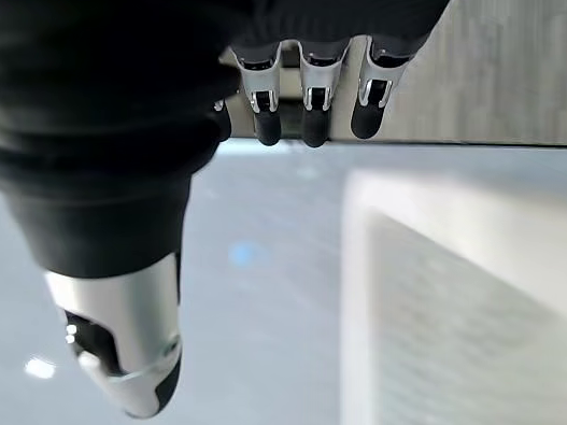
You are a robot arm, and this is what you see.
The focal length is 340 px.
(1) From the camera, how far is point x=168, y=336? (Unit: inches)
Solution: 4.2
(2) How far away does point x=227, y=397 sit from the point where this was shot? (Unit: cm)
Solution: 46.6
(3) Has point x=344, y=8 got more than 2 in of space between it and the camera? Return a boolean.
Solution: True
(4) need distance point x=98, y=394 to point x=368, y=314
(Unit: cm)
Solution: 40.1
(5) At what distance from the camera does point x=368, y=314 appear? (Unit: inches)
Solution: 17.9
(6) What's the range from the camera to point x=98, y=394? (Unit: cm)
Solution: 48.1
